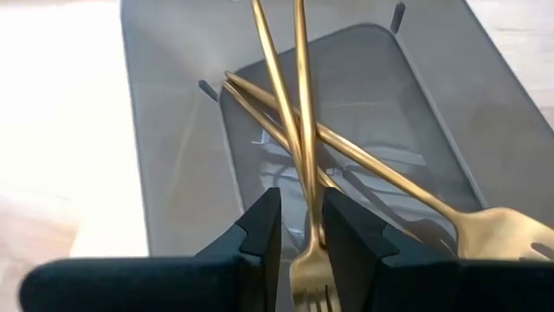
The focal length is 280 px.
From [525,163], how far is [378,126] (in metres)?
0.073

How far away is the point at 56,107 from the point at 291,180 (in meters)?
0.213

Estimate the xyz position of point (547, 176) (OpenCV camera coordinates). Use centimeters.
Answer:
(13.4, 1.1, 13.7)

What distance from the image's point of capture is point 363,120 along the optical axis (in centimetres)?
16.8

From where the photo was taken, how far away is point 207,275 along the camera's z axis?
0.111ft

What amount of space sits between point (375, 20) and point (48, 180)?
267 mm

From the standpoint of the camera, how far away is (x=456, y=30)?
0.553 feet

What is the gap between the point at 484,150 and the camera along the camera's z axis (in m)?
0.147

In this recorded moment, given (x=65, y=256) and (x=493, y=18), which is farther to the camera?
(x=65, y=256)

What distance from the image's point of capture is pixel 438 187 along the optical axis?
0.483 ft

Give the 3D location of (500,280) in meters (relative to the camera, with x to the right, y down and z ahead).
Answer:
(0.027, 0.015, 0.034)

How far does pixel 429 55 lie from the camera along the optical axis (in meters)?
0.168

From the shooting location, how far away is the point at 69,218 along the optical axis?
0.200m

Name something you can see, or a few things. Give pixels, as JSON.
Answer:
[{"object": "handle", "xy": [298, 52]}, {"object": "gold fork", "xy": [299, 103]}]

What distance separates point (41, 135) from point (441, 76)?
30.1 centimetres

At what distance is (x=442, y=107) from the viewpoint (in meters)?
0.158

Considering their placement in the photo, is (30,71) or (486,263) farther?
(30,71)
